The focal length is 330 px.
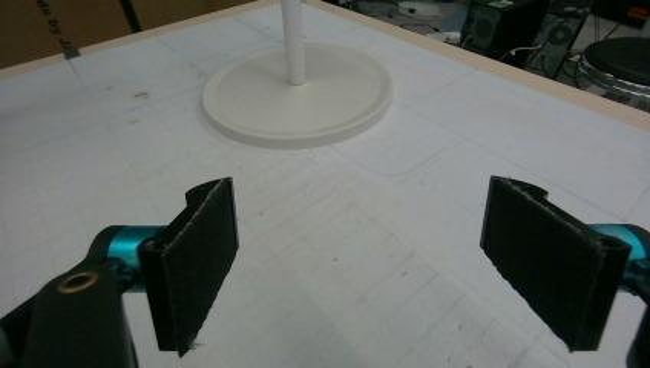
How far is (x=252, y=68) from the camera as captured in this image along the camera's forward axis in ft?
1.322

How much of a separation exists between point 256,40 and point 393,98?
24.8 cm

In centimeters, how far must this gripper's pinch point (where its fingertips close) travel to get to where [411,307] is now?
11.1

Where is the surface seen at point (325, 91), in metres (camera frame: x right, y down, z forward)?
(0.001, -0.099, 0.357)

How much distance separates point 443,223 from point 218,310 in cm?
15.9

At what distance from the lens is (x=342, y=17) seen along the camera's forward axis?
54.5cm

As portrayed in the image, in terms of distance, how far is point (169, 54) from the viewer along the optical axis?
47.0cm

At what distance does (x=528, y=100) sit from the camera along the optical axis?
0.345 metres

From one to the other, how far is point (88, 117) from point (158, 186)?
0.164 m

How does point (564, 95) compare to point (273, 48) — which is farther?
point (273, 48)

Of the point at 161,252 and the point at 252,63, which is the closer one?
the point at 161,252

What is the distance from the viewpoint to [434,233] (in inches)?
9.01

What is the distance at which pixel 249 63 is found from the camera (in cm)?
41.2

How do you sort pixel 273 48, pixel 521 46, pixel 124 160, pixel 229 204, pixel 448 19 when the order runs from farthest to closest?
pixel 448 19 → pixel 521 46 → pixel 273 48 → pixel 124 160 → pixel 229 204

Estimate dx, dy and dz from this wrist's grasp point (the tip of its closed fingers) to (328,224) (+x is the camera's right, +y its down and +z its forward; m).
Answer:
(-0.006, 0.023, 0.127)

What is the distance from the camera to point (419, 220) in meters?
0.238

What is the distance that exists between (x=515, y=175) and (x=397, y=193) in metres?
0.098

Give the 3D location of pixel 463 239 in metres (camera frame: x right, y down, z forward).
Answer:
(0.094, 0.038, 0.224)

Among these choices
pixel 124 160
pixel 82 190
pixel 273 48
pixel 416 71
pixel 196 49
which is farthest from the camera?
pixel 196 49

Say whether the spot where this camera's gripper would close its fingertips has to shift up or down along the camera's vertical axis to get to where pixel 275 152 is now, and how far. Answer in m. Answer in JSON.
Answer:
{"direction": "up", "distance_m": 0.035}

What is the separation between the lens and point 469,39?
139.8cm

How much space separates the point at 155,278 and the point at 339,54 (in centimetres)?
40.5

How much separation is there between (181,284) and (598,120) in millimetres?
389

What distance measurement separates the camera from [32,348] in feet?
0.147

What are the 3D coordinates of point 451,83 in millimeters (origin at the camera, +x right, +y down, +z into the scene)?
(144, -114, 378)

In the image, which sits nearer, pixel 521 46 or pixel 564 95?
pixel 564 95

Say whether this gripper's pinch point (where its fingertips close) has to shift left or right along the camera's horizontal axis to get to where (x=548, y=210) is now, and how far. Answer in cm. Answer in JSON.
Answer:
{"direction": "right", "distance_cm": 4.2}
